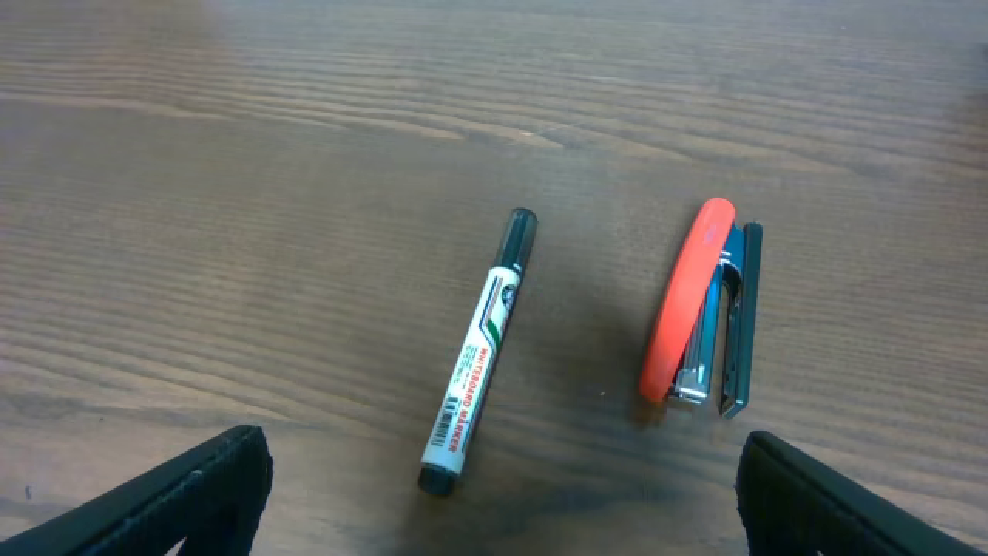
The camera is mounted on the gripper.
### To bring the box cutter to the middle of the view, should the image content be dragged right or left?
Left

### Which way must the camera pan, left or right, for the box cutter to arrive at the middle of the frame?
Right

